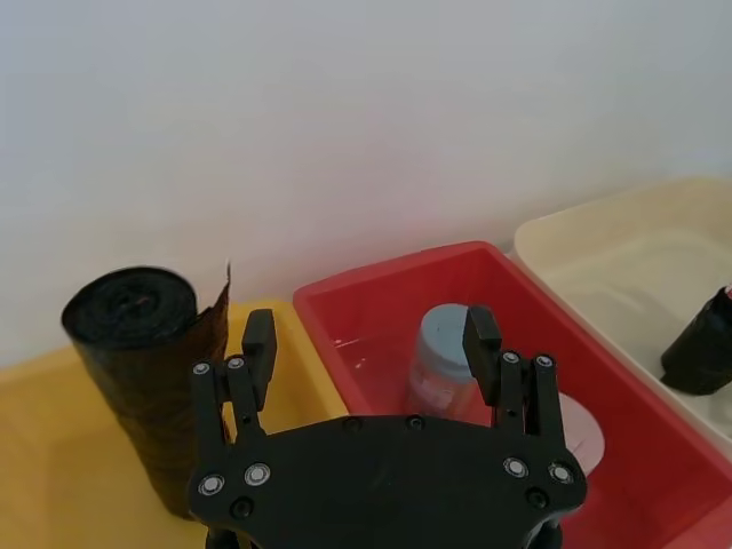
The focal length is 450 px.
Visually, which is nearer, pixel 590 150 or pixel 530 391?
pixel 530 391

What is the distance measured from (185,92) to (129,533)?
262 mm

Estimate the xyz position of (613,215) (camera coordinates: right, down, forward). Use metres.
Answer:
(0.271, -0.066, 0.487)

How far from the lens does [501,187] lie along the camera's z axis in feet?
1.418

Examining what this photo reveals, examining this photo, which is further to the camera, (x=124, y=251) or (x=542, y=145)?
(x=542, y=145)

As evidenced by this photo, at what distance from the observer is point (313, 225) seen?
13.73 inches

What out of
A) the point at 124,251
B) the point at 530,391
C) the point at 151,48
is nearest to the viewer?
the point at 530,391

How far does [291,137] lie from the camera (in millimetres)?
297

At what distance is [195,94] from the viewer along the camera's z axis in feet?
0.820

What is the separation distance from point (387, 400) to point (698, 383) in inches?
10.50

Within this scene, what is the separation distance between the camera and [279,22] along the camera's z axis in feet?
0.817

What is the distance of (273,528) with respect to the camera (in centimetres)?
9.7

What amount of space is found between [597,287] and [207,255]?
406 millimetres

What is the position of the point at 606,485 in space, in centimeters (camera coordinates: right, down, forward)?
(17.4, 15.1, 32.1)

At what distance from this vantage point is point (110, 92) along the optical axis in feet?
0.749

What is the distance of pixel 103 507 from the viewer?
0.277 metres

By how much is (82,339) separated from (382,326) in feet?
0.871

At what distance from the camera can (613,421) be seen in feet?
1.036

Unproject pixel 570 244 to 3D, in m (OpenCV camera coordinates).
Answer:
(0.218, -0.034, 0.477)

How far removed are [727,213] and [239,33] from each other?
1.888 feet

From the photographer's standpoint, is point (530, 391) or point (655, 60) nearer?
point (530, 391)

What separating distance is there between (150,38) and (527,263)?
1.029ft

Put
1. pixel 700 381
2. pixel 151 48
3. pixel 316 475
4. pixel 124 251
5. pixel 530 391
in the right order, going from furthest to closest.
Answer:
pixel 700 381 → pixel 124 251 → pixel 151 48 → pixel 530 391 → pixel 316 475
